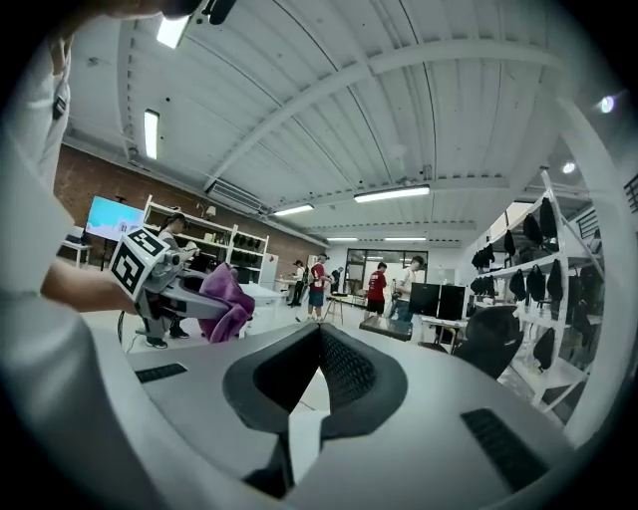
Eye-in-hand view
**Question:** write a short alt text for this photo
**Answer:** fisheye gripper view of a busy workshop

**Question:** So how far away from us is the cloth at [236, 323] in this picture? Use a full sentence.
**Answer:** The estimated depth of the cloth at [236, 323] from the camera is 0.18 meters.

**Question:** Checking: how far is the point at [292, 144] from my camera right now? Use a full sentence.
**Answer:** The distance between the lens and the point at [292, 144] is 1.89 meters.

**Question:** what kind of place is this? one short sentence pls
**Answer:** it's a bright indoor workspace with a white ribbed ceiling, shelves and a few people standing around.

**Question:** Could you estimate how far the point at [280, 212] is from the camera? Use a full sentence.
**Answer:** Along the camera's viewing axis, the point at [280, 212] is 3.56 meters out.

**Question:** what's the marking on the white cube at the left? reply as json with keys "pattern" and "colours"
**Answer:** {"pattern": "blocky square fiducial-style markers", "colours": ["black", "white"]}

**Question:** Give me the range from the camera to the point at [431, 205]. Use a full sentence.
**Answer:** From where the picture was taken, the point at [431, 205] is about 2.71 meters away.

